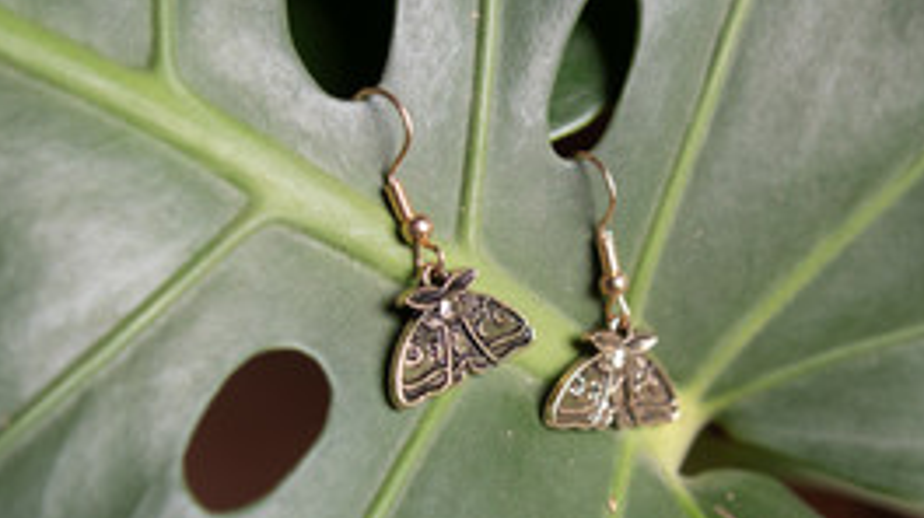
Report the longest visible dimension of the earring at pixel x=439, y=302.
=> 41 mm.
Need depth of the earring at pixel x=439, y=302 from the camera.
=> 257 mm.
